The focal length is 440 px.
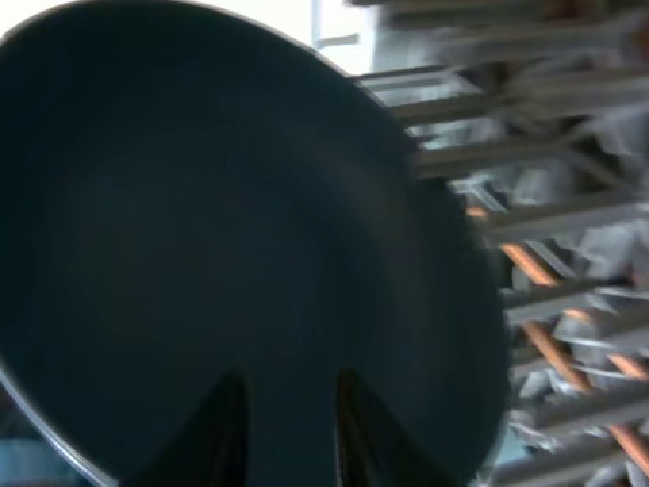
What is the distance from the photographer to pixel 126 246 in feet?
0.468

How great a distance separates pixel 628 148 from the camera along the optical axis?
18.1 centimetres

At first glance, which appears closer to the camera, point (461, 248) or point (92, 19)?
point (92, 19)

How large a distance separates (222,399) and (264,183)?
11.4cm

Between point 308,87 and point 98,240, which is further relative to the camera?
point 308,87

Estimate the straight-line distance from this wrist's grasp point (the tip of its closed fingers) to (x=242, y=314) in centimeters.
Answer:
6.2

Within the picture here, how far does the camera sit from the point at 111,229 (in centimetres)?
14.1

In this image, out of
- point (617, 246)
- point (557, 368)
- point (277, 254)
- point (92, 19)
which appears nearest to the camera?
point (92, 19)

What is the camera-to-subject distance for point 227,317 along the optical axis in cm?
14.9

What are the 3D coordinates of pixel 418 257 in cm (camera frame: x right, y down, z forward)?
(3.7, 0.6, 18.1)

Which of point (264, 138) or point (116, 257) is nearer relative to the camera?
point (116, 257)

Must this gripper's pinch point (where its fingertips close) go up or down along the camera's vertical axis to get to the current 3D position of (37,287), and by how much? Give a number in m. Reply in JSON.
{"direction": "up", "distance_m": 0.022}

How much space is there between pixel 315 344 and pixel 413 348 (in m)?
0.037

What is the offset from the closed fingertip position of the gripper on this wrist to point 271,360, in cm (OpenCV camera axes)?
(-0.9, 0.5, 5.3)

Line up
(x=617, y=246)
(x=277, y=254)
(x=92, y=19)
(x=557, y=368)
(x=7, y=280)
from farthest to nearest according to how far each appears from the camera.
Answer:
(x=557, y=368)
(x=617, y=246)
(x=277, y=254)
(x=92, y=19)
(x=7, y=280)

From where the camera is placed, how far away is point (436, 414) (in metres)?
0.151

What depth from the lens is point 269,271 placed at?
0.166 m

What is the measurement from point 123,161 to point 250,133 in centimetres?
5.0

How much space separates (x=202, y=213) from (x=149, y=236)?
22mm

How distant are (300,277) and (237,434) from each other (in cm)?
9.3

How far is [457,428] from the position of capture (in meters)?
0.147

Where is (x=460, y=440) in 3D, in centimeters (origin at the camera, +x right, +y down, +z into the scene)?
(4.3, 6.3, 14.4)

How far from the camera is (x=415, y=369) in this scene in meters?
0.163

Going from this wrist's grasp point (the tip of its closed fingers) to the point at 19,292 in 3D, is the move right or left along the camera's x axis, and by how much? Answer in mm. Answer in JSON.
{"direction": "left", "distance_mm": 71}

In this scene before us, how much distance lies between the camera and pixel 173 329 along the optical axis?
138mm

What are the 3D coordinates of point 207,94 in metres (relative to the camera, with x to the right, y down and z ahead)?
(-0.045, -0.057, 0.163)
